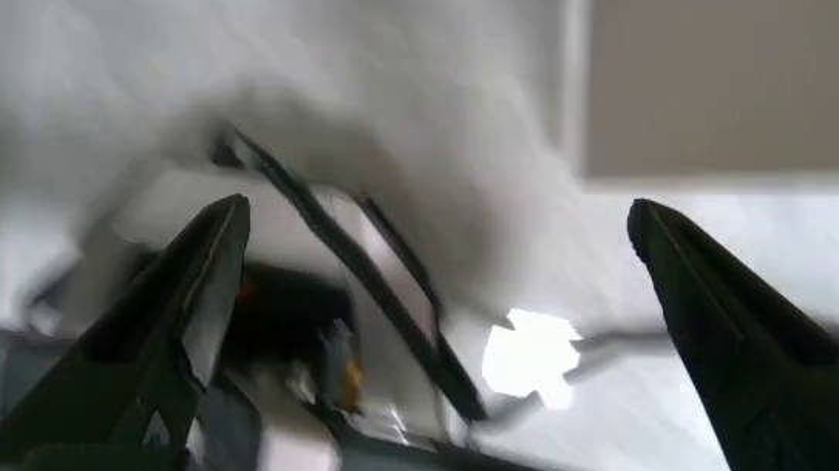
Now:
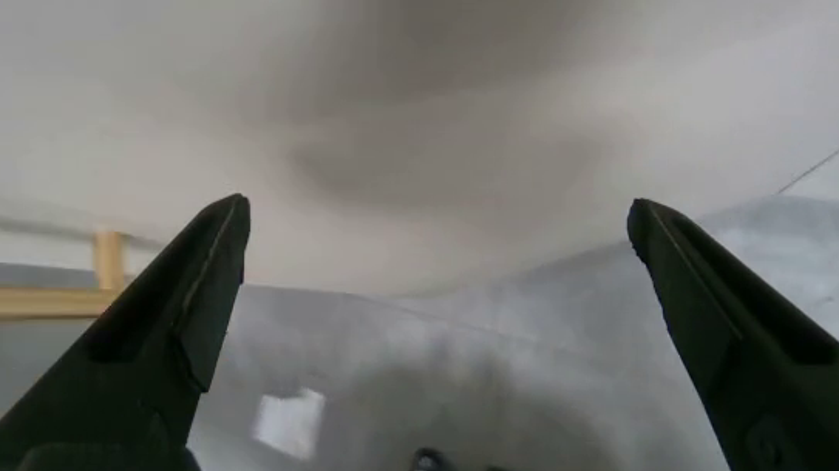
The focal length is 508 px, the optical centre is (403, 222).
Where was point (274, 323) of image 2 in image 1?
[131, 49]
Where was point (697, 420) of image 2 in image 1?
[522, 92]
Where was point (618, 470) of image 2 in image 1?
[461, 139]
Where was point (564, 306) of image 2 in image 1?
[420, 7]
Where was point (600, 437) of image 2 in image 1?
[447, 116]
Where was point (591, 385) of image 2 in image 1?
[441, 73]
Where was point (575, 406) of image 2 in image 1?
[428, 93]
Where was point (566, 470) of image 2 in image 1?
[420, 146]
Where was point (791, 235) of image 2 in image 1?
out of view
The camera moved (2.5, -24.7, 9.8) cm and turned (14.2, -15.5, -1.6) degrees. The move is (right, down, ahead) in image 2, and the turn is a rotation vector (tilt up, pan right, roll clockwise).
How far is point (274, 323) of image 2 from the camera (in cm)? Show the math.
Same point in image 1: (131, 49)
Lens distortion: small
With the camera's turn undone = (131, 49) rotated by (-14.2, 15.5, 1.6) degrees = (300, 187)
Disparity in y = 187 - 323 = -136 px
Pixels from centre = 187 - 222 = -35 px
Depth = (focal length * move down - pixels from centre * move ahead) / disparity = (508 * (-24.7) - (-35) * 9.8) / (-136) = (-12547.6 - (-343)) / (-136) = -12204.6 / (-136) = 89.7 cm
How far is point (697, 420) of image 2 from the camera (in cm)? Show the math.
Same point in image 1: (522, 92)
Lens distortion: small
With the camera's turn undone = (522, 92) rotated by (-14.2, 15.5, 1.6) degrees = (677, 220)
Disparity in y = 220 - 420 = -200 px
Pixels from centre = 220 - 222 = -2 px
Depth = (focal length * move down - pixels from centre * move ahead) / disparity = (508 * (-24.7) - (-2) * 9.8) / (-200) = (-12547.6 - (-19.6)) / (-200) = -12528 / (-200) = 62.6 cm
